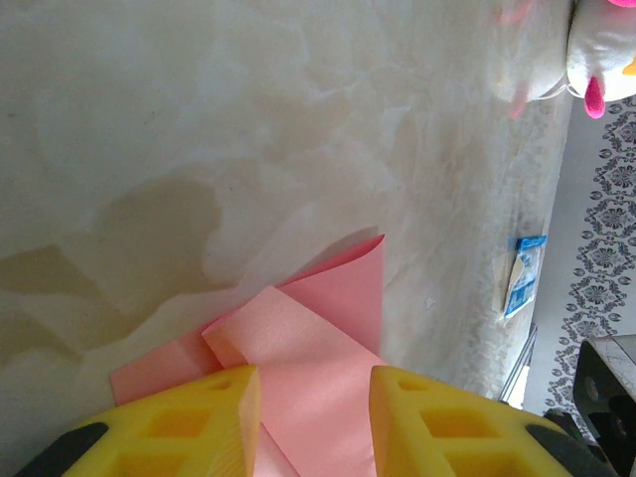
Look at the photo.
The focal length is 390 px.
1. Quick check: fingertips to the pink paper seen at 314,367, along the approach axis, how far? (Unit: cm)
2.0
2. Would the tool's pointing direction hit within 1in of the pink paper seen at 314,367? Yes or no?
yes
